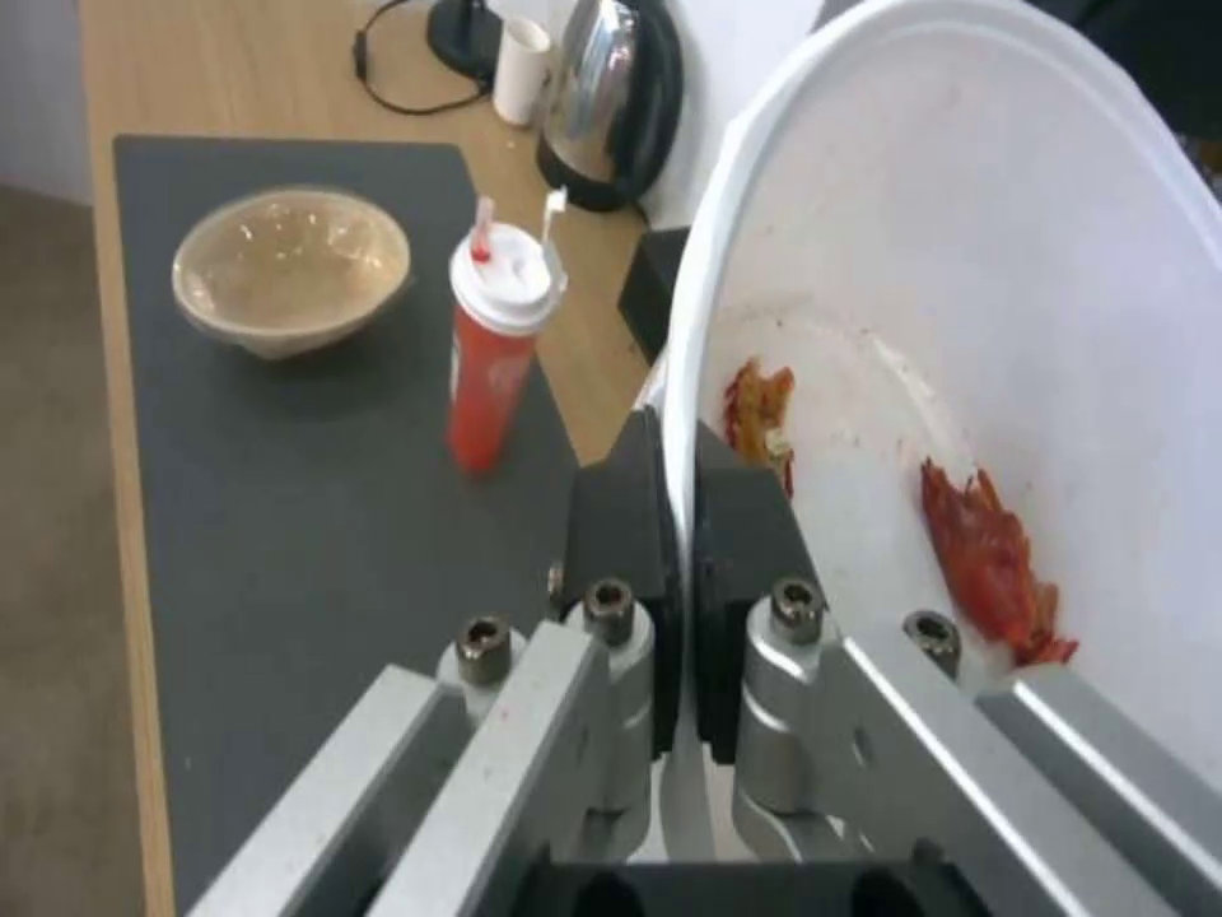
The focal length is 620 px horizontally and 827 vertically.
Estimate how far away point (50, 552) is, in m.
1.20
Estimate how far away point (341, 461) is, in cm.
59.8
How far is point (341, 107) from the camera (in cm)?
83.5
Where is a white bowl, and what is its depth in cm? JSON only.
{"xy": [994, 369], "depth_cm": 21.6}
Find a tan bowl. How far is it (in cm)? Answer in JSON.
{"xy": [292, 266], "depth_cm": 64.9}
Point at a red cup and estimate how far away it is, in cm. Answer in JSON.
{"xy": [498, 359], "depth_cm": 53.5}
